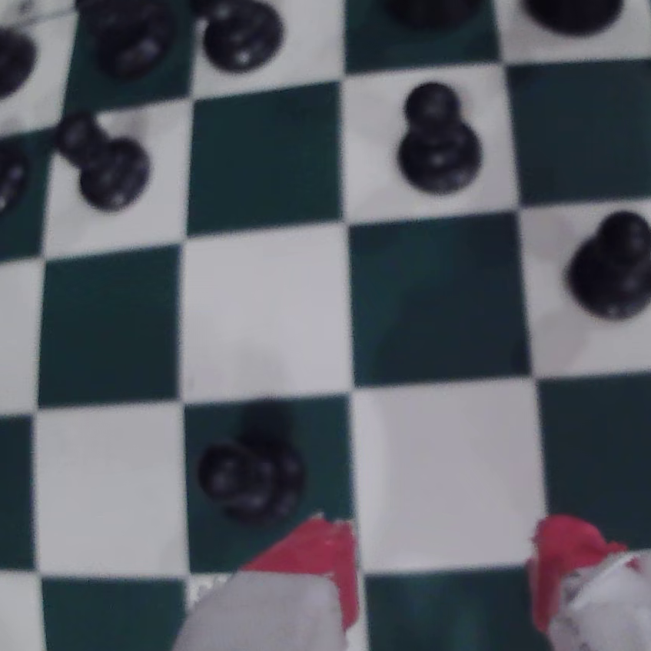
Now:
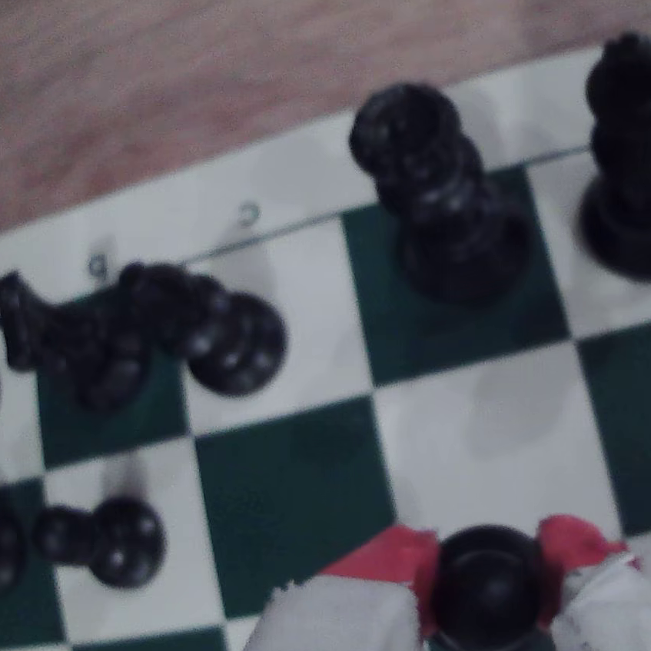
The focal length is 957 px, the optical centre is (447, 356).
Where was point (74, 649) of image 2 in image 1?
[48, 261]
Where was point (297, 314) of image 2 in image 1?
[295, 23]
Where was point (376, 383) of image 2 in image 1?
[347, 74]
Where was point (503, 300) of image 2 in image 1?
[454, 31]
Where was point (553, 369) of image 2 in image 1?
[484, 81]
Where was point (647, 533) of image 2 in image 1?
[537, 206]
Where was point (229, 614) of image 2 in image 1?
[190, 233]
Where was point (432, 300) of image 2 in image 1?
[400, 24]
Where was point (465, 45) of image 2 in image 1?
out of view
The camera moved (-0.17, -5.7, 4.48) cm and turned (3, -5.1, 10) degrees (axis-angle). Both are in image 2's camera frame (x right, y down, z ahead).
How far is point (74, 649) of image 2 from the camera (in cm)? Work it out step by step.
Match in image 1: (48, 261)
Lens distortion: too large to triangulate
Depth ≈ 17.3 cm
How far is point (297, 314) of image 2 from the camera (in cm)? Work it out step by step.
Match in image 1: (295, 23)
Lens distortion: too large to triangulate
Depth ≈ 18.2 cm
